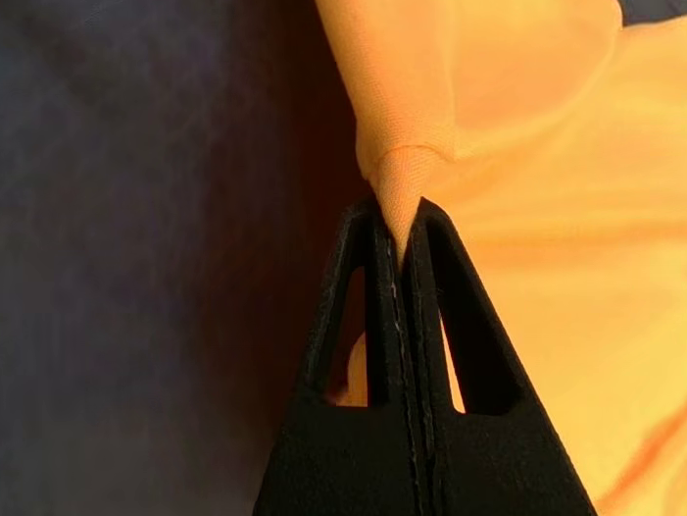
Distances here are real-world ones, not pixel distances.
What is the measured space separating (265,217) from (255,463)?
6.2 cm

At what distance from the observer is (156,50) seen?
0.468ft

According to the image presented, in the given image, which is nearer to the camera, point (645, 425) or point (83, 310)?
point (83, 310)

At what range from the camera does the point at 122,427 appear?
0.458 feet

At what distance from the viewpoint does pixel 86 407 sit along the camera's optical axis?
13.4 centimetres

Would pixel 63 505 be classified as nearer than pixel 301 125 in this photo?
Yes

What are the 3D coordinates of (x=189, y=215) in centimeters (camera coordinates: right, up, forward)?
(-3.6, 1.0, 15.0)

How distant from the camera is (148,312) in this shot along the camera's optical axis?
144 mm

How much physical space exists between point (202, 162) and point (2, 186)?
0.04 meters

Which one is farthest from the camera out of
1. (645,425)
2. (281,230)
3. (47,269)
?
(645,425)

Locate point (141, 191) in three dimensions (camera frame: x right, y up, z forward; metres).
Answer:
(-0.045, 0.015, 0.142)

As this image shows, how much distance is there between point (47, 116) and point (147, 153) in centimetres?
2.2

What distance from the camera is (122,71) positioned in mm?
138

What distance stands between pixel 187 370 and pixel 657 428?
0.844 feet

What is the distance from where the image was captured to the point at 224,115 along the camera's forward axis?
0.510 feet

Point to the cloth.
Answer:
(493, 118)

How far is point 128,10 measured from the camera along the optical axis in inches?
5.43

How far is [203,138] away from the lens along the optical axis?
152 mm
